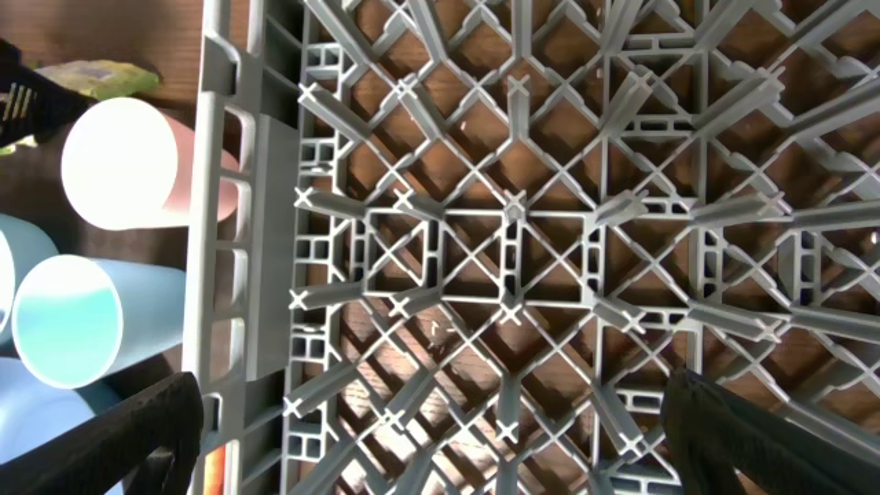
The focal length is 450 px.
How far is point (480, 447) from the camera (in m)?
0.290
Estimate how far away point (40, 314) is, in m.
0.275
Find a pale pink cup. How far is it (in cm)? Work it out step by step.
Location: (127, 158)
Opposite edges: (123, 228), (131, 98)
Size in the image = sqrt((131 - 123)^2 + (228 - 98)^2) = 130 px
True size: about 7.5 cm
Distance from the camera = focal length * true size / size in the image = 450 * 7.5 / 130 = 26.0 cm
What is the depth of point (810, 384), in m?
0.253
